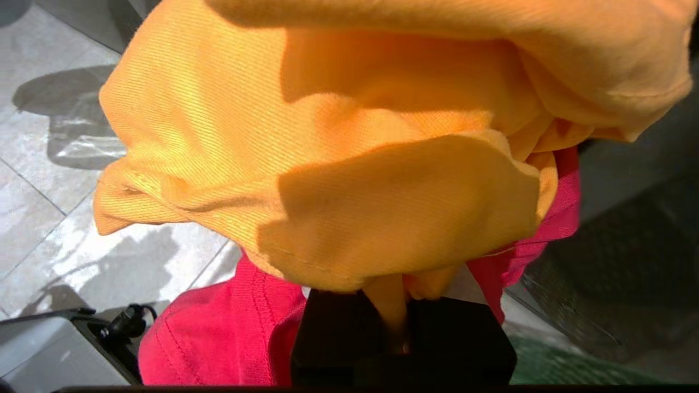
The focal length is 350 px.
Operator: Which is closer to where the photo was taken from, the spot at pixel (57,245) or the spot at pixel (46,72)?
Robot: the spot at pixel (57,245)
Operator: From the camera, how far is the spot at pixel (55,352)? No need to be exact.
Robot: 42 cm
Operator: Which one is closer up, the spot at pixel (27,32) or the spot at pixel (208,268)?
Robot: the spot at pixel (208,268)
Operator: Compute the depth of the spot at pixel (23,42) in camera coordinates. No need to be exact.
Robot: 94 cm
Operator: Please tell me the depth of the spot at pixel (604,151) as seen from the camera. No need to be exact.
Robot: 26 cm
Operator: Compute the norm of the vector from the spot at pixel (604,151) to the spot at pixel (23,42). No need to be exact.
Robot: 132 cm
